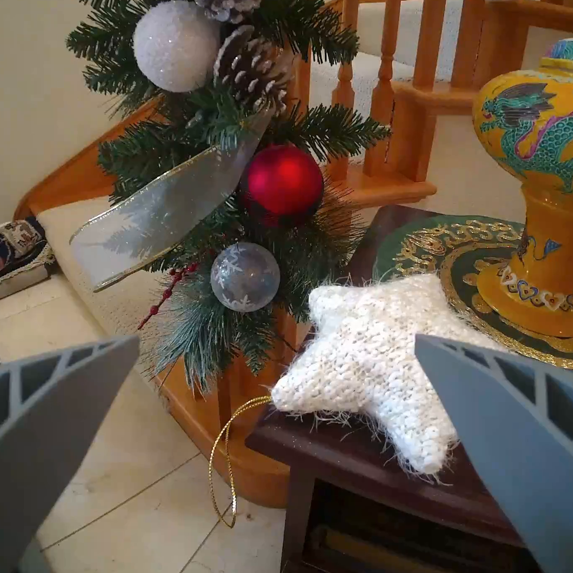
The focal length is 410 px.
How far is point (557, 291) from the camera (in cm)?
25.8
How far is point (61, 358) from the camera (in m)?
0.083
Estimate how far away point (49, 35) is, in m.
1.396
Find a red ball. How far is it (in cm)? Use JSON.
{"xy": [282, 187], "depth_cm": 35.9}
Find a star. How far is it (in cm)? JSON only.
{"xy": [360, 365], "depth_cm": 18.5}
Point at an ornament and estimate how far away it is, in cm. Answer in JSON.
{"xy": [174, 40], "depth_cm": 28.7}
